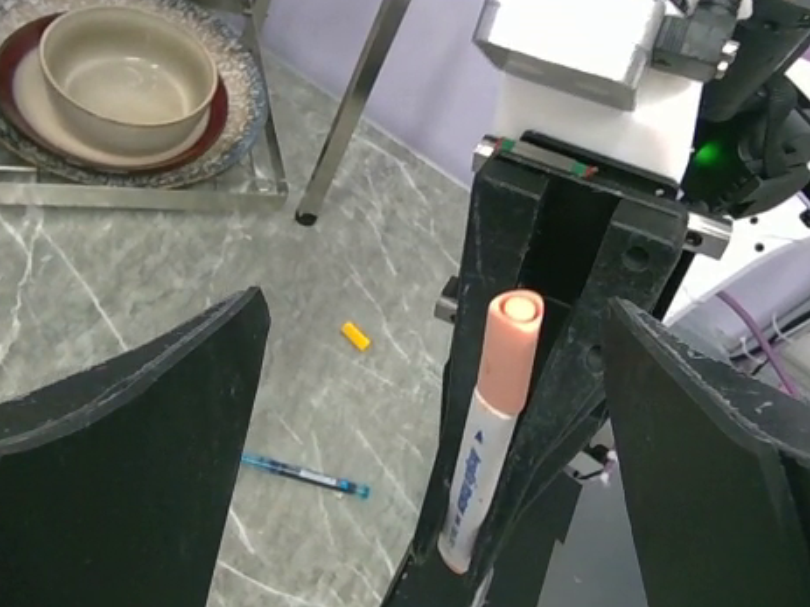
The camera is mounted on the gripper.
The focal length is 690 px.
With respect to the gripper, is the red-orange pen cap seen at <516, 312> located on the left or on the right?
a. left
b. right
b.
